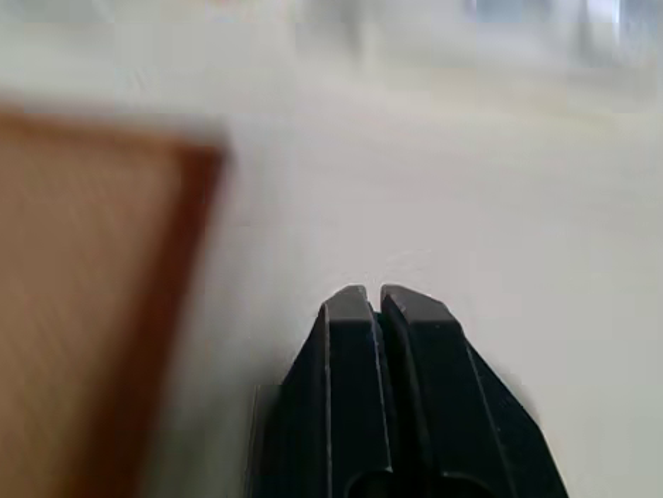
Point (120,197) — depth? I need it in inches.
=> About 9.4 in.
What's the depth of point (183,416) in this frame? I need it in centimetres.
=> About 17.6 cm.
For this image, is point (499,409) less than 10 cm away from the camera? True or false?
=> True.
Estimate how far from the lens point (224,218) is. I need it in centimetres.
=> About 24.3 cm.
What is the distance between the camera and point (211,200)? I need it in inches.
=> About 9.8 in.
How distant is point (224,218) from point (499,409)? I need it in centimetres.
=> About 19.2 cm.
